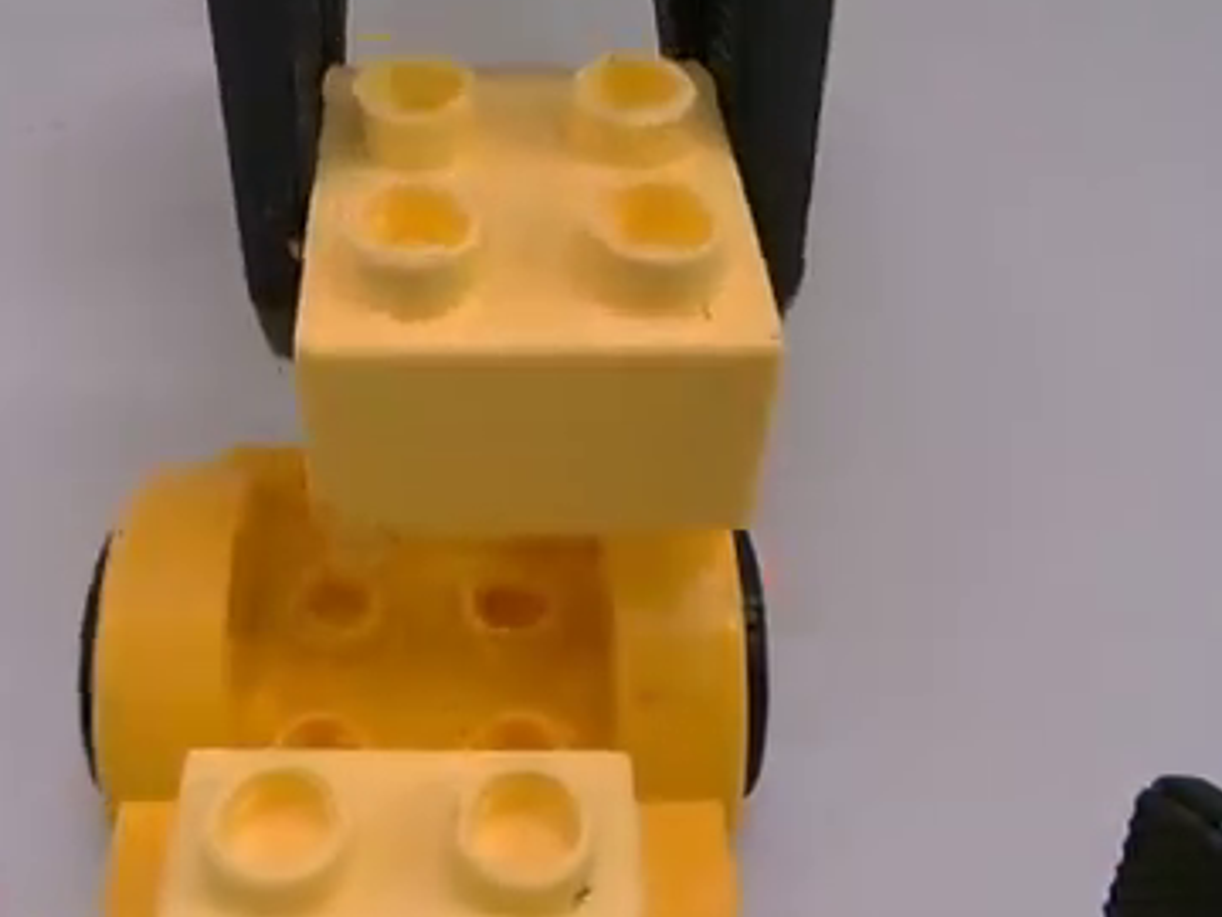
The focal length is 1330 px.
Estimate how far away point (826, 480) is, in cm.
16.4
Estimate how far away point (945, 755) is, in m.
0.138
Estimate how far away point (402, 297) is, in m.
0.091
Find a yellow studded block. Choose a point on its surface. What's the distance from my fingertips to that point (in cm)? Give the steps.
Where the fingertips would meet: at (480, 861), depth ≈ 9.5 cm
Yellow studded block: at (538, 341), depth ≈ 9.0 cm
Ahead = object depth - fingertip depth = 9.0 - 9.5 = -0.5 cm
Right of the fingertips ≈ 0.4 cm
Down from the fingertips ≈ -3.7 cm
Straight-line distance = sqrt(ahead^2 + right^2 + down^2) = sqrt((-0.5)^2 + 0.4^2 + (-3.7)^2) = 3.8 cm
